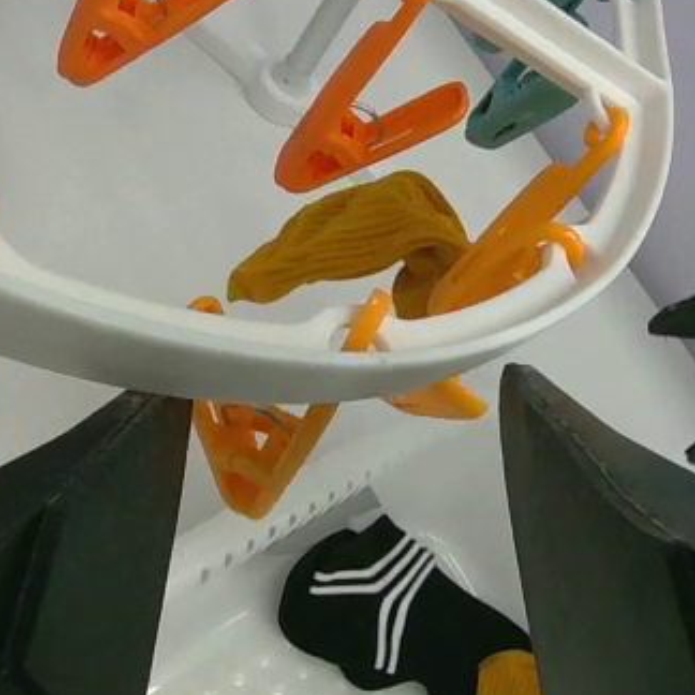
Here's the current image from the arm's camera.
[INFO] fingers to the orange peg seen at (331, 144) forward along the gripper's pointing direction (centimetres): 9
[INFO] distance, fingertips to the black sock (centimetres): 39
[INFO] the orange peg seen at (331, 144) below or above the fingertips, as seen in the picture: above
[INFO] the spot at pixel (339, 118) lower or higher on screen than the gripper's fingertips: higher
